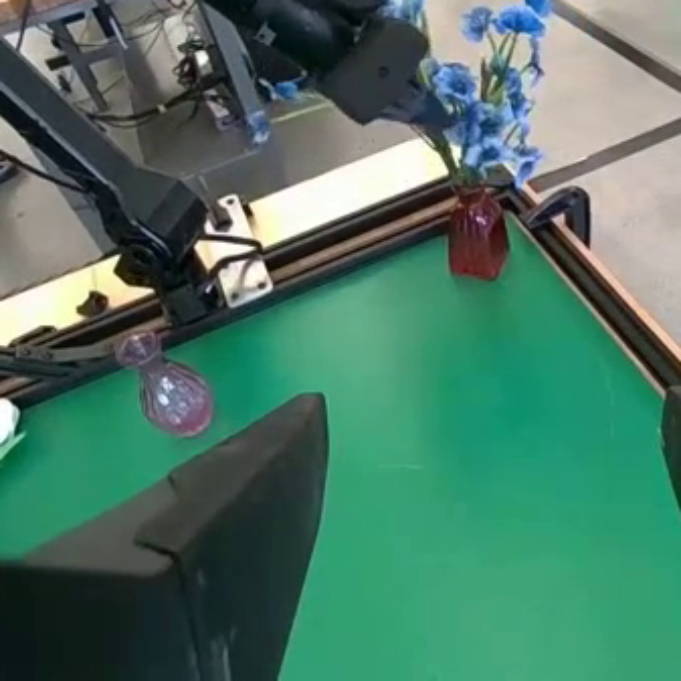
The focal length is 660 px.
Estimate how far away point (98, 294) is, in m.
0.748
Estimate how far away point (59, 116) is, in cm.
55.2
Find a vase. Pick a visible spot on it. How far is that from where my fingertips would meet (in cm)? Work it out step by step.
Where the fingertips would meet: at (487, 424), depth ≈ 10.9 cm
Vase: at (172, 386), depth ≈ 56.7 cm
Forward = object depth - fingertip depth = 56.7 - 10.9 = 45.8 cm
Right of the fingertips ≈ -22.7 cm
Down from the fingertips ≈ 4.6 cm
Straight-line distance = √(forward² + right² + down²) = √(45.8² + (-22.7)² + 4.6²) = 51.3 cm
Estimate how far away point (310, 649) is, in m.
0.474
